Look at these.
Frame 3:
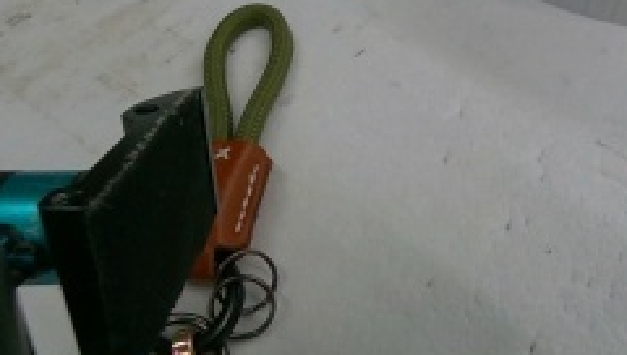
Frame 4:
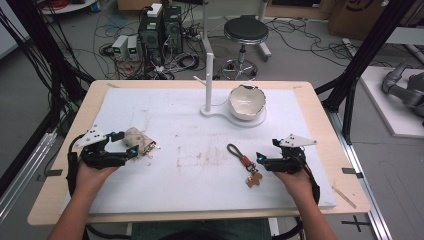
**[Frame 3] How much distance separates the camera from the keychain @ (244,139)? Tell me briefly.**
Close to 164 mm.

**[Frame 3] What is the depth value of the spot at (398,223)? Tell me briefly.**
150 mm.

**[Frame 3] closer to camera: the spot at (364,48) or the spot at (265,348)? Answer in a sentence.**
The spot at (265,348) is nearer the lens.

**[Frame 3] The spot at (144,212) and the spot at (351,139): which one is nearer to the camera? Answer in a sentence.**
The spot at (144,212) is the nearer one.

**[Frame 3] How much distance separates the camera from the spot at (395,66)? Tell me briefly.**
185 mm.

